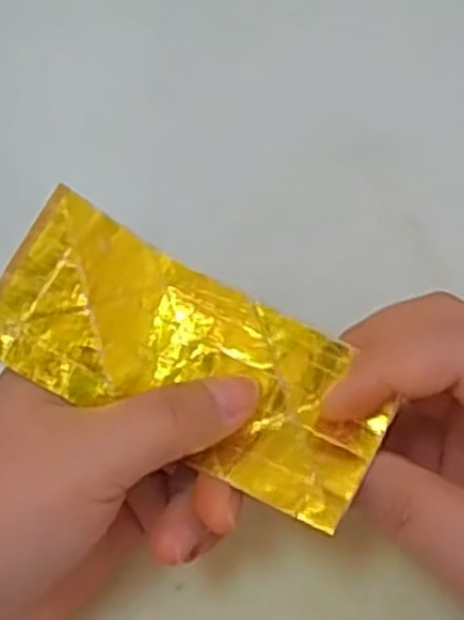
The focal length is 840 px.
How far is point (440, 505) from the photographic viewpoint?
0.25 metres

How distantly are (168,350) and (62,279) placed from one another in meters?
0.04

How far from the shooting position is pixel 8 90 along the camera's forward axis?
37.2 cm

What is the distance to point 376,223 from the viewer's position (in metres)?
0.37

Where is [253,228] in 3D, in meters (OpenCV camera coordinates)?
(0.009, -0.035, 0.362)

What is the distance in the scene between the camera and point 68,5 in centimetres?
38.9

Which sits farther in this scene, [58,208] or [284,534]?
[284,534]

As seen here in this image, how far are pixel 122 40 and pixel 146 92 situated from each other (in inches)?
1.19

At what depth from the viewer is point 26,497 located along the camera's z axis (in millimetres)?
249

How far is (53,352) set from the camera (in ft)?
0.88

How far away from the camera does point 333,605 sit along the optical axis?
0.31 meters

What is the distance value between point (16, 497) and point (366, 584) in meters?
0.14

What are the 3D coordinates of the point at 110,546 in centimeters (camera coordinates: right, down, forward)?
(-4.2, 8.2, 30.0)

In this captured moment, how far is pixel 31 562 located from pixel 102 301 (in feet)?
0.26

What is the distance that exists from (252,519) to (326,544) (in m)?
0.03

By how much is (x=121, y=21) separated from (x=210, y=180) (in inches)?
3.63

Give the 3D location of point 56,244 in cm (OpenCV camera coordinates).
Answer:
(-5.6, -2.1, 26.6)

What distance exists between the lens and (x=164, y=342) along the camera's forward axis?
10.87 inches

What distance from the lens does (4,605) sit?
25.6 centimetres
